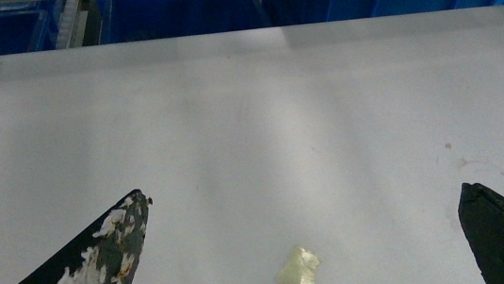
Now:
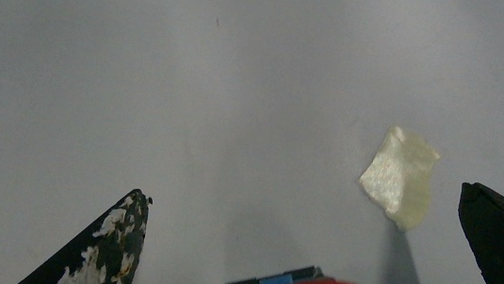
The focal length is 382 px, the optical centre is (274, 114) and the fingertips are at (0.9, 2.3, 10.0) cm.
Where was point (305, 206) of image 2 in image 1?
out of view
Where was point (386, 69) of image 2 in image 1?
[292, 210]
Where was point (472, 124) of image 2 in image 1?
[340, 242]
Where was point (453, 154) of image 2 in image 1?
[329, 260]
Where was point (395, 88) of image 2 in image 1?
[297, 221]
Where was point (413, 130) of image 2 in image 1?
[306, 246]
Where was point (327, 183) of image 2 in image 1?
[258, 280]
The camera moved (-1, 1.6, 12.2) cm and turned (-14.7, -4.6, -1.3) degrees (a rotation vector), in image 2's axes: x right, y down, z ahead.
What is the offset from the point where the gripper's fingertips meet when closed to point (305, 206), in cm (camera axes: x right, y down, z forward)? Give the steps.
Same point in image 1: out of view, so can't triangulate
Depth by eye ≈ 12.7 cm
Right of the camera = (x − centre x) × depth ÷ focal length = (305 − 274) × 12.7 ÷ 382 = 1.0 cm
Down from the camera = (y − centre y) × depth ÷ focal length = (206 − 114) × 12.7 ÷ 382 = 3.1 cm
From the fingertips = (right, down, depth) − fingertips = (1.0, 3.1, 12.7) − (0.9, 2.3, 10.0) = (0.1, 0.8, 2.7) cm
Between the fingers? no
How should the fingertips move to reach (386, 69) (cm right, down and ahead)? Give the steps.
Same point in image 1: (292, 210)
Lens distortion: small
Corrected for the turn = (292, 210) rotated by (14.7, 4.6, 1.3) degrees = (321, 111)
Shift in x = 321 − 386 = -65 px
Pixels from centre = 321 − 274 = 47 px
Depth = (focal length × move right − pixels from centre × move ahead) ÷ shift = (382 × (-1) − 47 × 12.2) ÷ (-65) = (-382 − 573.4) ÷ (-65) = -955.4 ÷ (-65) = 14.7 cm
Right of the camera = (x − centre x) × depth ÷ focal length = (386 − 274) × 14.7 ÷ 382 = 4.3 cm
Down from the camera = (y − centre y) × depth ÷ focal length = (69 − 114) × 14.7 ÷ 382 = -1.7 cm
From the fingertips = (right, down, depth) − fingertips = (4.3, -1.7, 14.7) − (0.9, 2.3, 10.0) = (3.4, -4.0, 4.7) cm
Between the fingers? no
